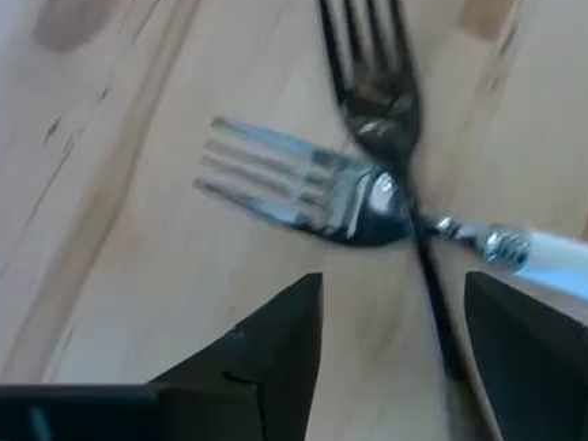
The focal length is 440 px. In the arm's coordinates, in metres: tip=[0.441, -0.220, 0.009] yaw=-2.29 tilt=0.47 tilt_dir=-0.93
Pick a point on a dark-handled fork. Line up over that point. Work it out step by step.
Dark-handled fork: pixel (376, 78)
Where the gripper would land: (388, 291)
Offset right in the picture ≈ -0.003 m
Offset up in the picture ≈ 0.061 m
Picture right, in the arm's axes = (cos(yaw), sin(yaw)) = (cos(-2.29), sin(-2.29)) = (-0.659, -0.752)
Picture up, in the arm's axes = (-sin(yaw), cos(yaw)) = (0.752, -0.659)
Move = offset right × picture right + offset up × picture up = -0.003 × (-0.659, -0.752) + 0.061 × (0.752, -0.659) = (0.048, -0.038) m
Target = tip + move = (0.441, -0.220) + (0.048, -0.038) = (0.489, -0.258) m
Distance to move = √(0.048² + (-0.038)²) = 0.061 m
Lined up already (within 0.02 m)? 0.061 ≥ 0.02, so no
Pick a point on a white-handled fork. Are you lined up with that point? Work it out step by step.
White-handled fork: pixel (464, 234)
Where the gripper would land: (388, 291)
Offset right in the picture ≈ 0.022 m
Offset up in the picture ≈ 0.016 m
Picture right, in the arm's axes = (cos(yaw), sin(yaw)) = (cos(-2.29), sin(-2.29)) = (-0.659, -0.752)
Picture up, in the arm's axes = (-sin(yaw), cos(yaw)) = (0.752, -0.659)
Move = offset right × picture right + offset up × picture up = 0.022 × (-0.659, -0.752) + 0.016 × (0.752, -0.659) = (-0.002, -0.027) m
Target = tip + move = (0.441, -0.220) + (-0.002, -0.027) = (0.439, -0.247) m
Distance to move = √((-0.002)² + (-0.027)²) = 0.027 m
Lined up (within 0.02 m)? 0.027 ≥ 0.02, so no
